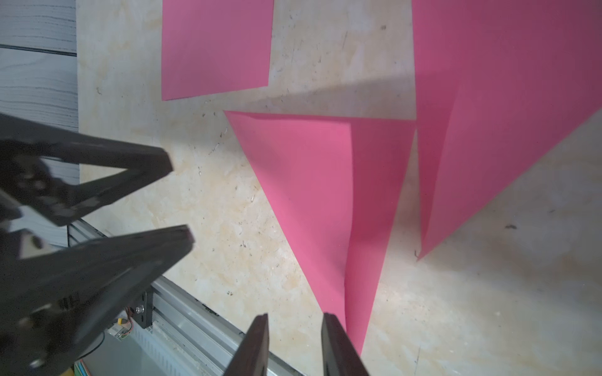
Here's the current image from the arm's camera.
**Guess how far point <501, 163> is from the lens. Round it. Spell it out.**
twelve centimetres

**Guess how far point <157, 324> is from the lens. Round it. Spell it out.**
thirty-three centimetres

**Guess how far point <194, 129> is from the lens. Round it. Spell it out.**
twenty-six centimetres

**Guess how far point <457, 82> is from the lens. Round it. Spell it out.**
thirteen centimetres

